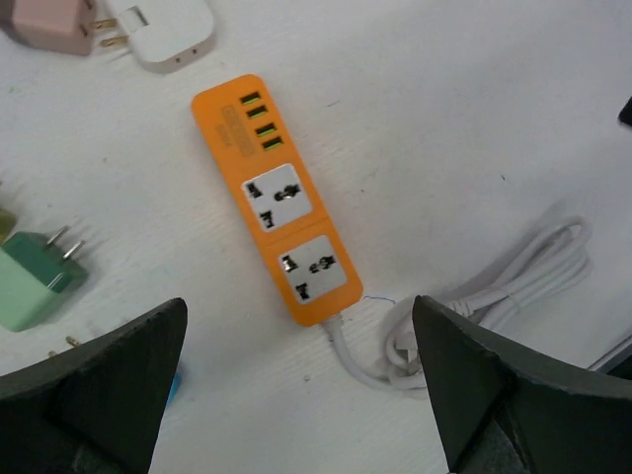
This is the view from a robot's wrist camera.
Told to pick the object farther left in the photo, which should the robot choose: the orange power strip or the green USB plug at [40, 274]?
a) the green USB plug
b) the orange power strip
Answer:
a
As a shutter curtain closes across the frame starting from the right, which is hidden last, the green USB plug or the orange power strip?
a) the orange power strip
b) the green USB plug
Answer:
b
